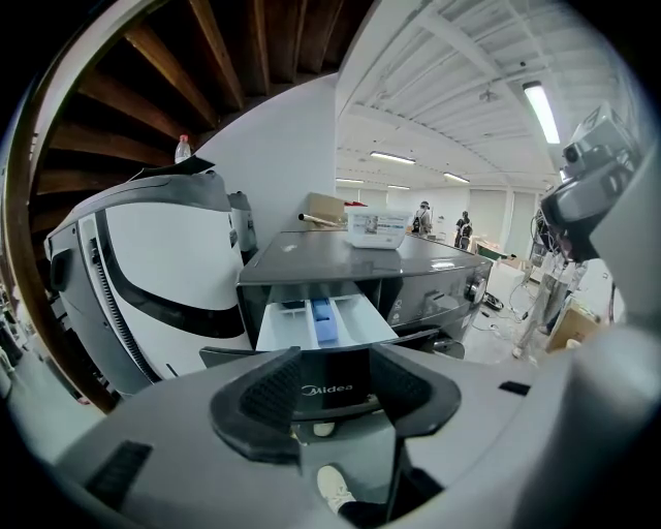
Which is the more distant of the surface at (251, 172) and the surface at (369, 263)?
The surface at (251, 172)

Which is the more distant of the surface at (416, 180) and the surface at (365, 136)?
The surface at (416, 180)

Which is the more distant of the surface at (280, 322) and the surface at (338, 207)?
The surface at (338, 207)

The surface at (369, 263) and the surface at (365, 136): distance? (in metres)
3.56m

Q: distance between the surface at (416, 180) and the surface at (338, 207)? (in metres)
4.56m

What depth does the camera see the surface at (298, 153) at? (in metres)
1.28m

